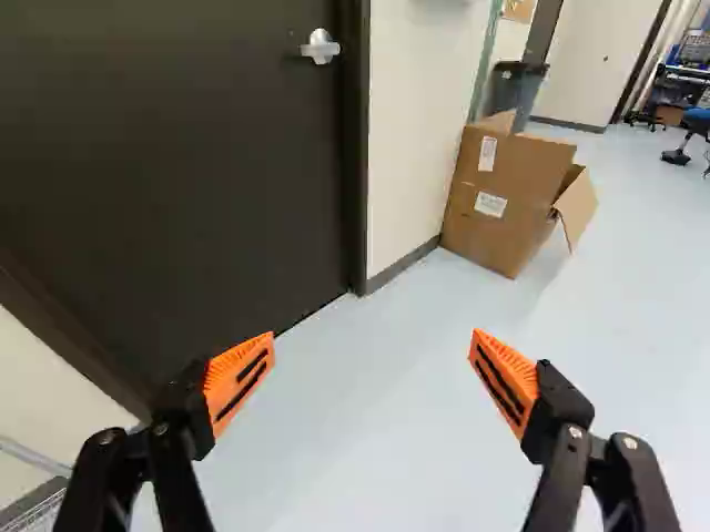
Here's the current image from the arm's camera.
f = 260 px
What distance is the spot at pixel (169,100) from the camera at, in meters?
0.562 meters

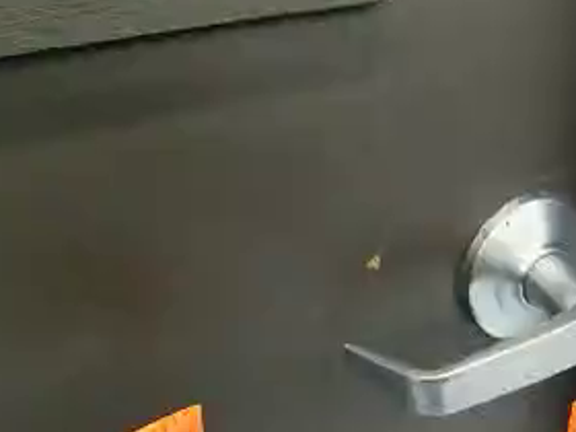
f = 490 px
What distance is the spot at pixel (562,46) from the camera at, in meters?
0.239 meters

